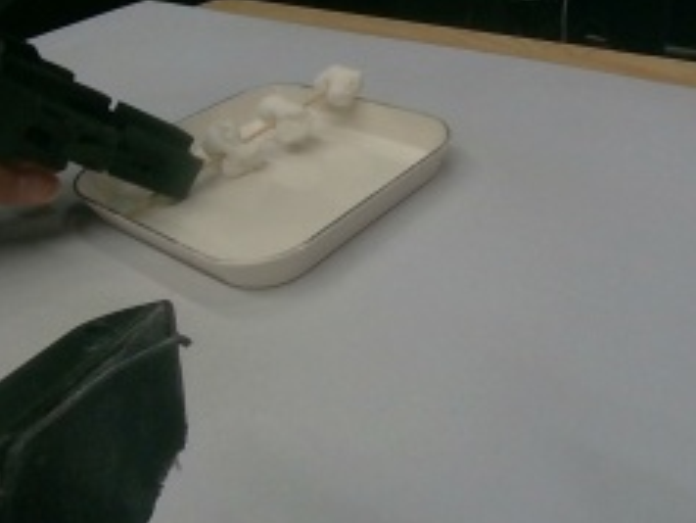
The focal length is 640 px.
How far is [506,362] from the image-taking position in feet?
0.714

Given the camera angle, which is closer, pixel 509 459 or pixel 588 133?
pixel 509 459

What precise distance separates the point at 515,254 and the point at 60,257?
208 mm

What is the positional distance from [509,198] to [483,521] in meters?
0.172

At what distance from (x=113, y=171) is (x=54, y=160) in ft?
0.081

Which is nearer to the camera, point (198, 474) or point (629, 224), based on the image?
point (198, 474)

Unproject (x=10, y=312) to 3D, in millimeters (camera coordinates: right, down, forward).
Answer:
(-138, 22, 282)

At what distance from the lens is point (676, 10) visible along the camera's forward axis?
159.1 centimetres

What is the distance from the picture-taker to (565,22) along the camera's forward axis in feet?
5.904

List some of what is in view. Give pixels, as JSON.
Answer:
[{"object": "tray", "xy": [339, 218]}]

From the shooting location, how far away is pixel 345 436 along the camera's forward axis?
0.203 m

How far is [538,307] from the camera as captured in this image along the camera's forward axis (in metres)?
0.238

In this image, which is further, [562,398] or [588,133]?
[588,133]

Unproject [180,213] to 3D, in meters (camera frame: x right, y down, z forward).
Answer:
(-0.081, -0.023, 0.328)

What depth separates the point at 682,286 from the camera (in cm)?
23.5

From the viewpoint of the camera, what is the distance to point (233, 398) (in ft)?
0.735

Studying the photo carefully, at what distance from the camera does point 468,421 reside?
0.200m

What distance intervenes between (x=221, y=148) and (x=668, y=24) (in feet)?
5.447
